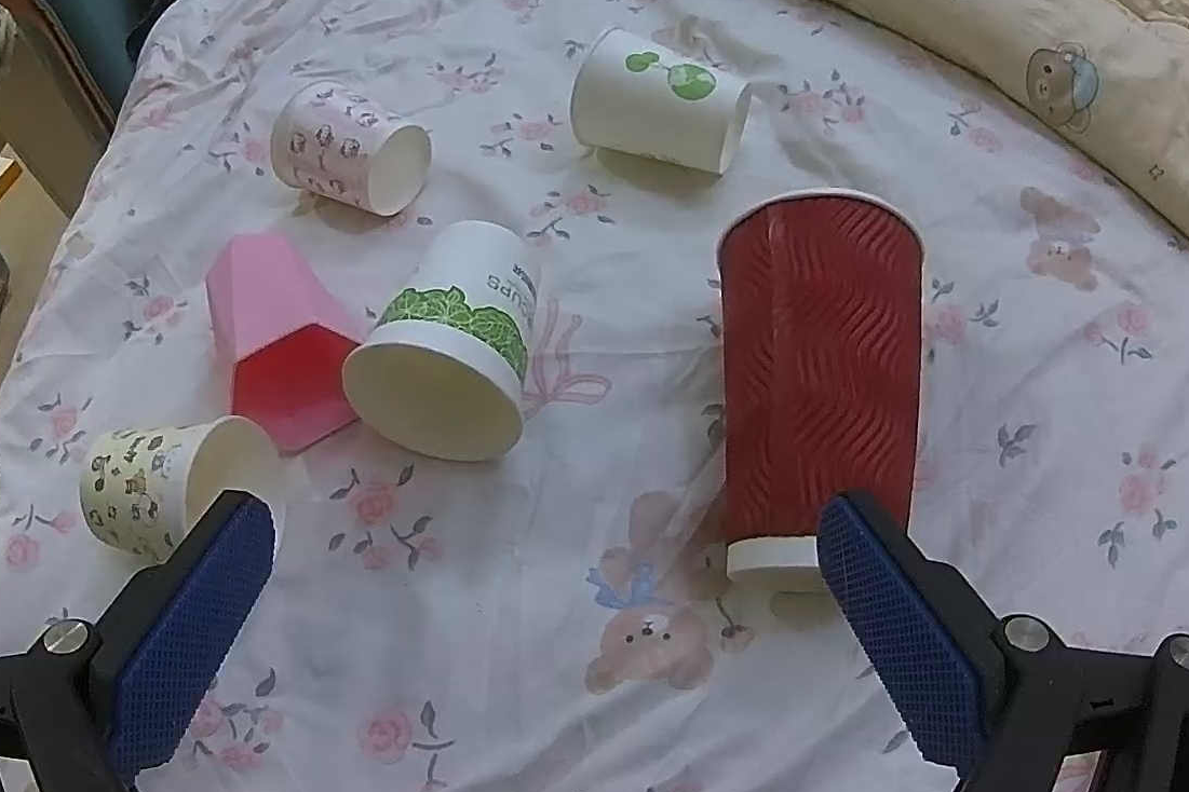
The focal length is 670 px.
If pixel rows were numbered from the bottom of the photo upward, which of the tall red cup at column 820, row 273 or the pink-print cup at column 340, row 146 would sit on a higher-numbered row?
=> The pink-print cup.
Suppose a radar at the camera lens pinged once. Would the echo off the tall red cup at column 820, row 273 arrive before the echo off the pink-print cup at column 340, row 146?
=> Yes.
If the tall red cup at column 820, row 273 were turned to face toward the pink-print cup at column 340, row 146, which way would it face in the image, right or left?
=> Left.
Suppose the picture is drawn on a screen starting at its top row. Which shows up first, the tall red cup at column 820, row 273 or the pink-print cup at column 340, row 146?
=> The pink-print cup.
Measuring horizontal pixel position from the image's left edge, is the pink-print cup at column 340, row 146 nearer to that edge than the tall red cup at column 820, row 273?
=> Yes.
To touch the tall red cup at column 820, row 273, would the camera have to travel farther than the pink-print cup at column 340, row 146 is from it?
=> No.
